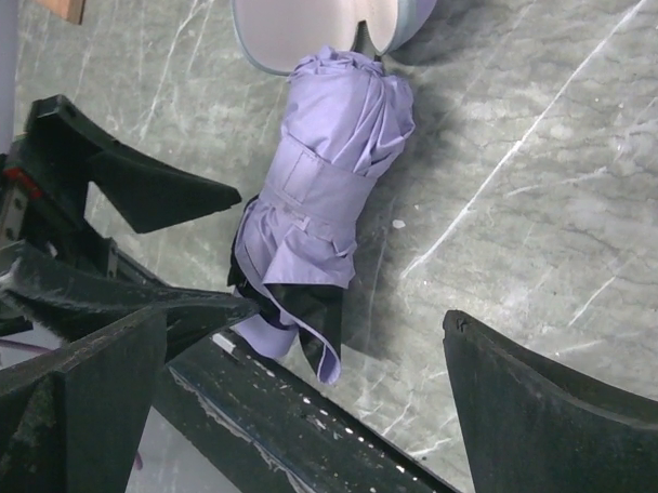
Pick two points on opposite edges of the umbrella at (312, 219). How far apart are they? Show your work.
Real span ≈ 18.0 cm
Opposite edges: (271, 357), (363, 54)
Span in pixels = sqrt((363 - 271)^2 + (357 - 54)^2) = 317 px
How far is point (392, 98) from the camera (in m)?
0.233
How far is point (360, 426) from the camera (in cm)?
31.6
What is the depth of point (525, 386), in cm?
8.8
